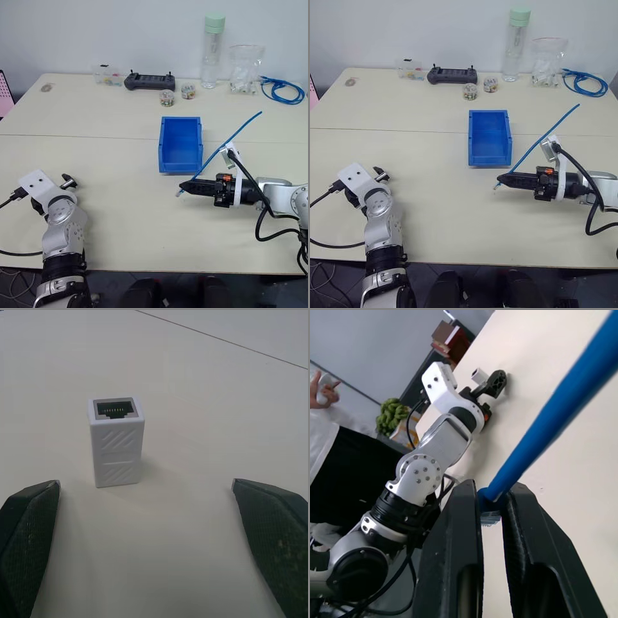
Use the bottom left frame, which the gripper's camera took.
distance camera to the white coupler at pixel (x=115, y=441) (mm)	93
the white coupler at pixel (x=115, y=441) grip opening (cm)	2
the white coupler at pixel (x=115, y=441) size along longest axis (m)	0.04
